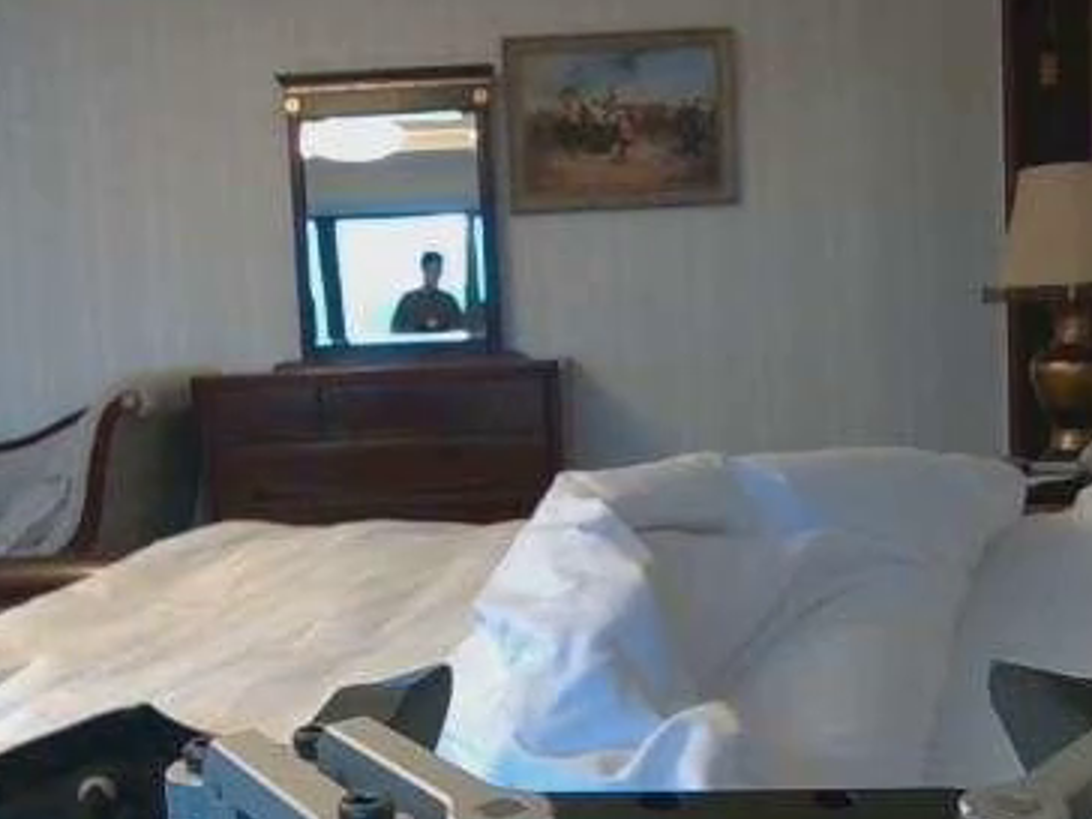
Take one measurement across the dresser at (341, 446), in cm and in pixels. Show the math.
Actual size: about 110.8 cm
Opposite edges: (206, 455), (559, 434)
Size in pixels = sqrt((559 - 206)^2 + (455 - 434)^2) = 354 px
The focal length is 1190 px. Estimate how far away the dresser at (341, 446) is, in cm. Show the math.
Depth = focal length * actual size / size in pixels = 1190 * 110.8 / 354 = 372.5 cm
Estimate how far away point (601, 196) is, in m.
4.112
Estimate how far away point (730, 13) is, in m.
4.069
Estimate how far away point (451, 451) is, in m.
3.688
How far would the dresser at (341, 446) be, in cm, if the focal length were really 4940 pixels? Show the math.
Depth = focal length * actual size / size in pixels = 4940 * 110.8 / 354 = 1546.2 cm
